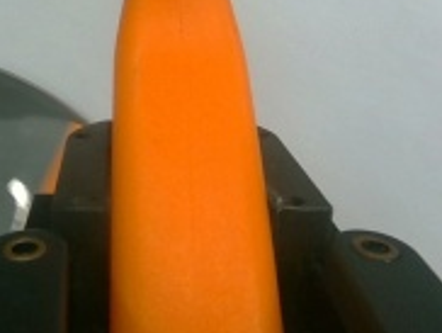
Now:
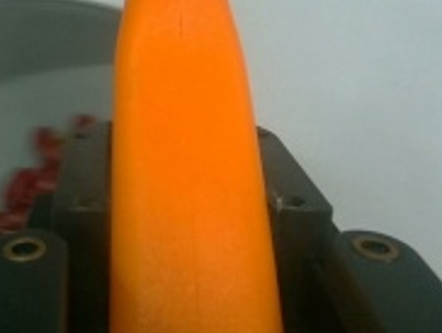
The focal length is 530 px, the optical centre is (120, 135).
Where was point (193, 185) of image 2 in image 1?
moved
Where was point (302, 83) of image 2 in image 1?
hidden
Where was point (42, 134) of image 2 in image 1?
out of view
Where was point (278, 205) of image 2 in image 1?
on the gripper
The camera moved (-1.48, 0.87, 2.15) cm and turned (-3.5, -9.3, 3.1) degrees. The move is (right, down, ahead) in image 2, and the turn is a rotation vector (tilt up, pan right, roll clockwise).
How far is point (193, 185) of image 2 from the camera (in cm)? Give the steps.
Same point in image 1: it moved, so can't triangulate
Depth by eye ≈ 7.7 cm
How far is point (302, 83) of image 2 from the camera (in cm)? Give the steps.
Same point in image 1: hidden, so can't triangulate
Depth by eye ≈ 19.5 cm
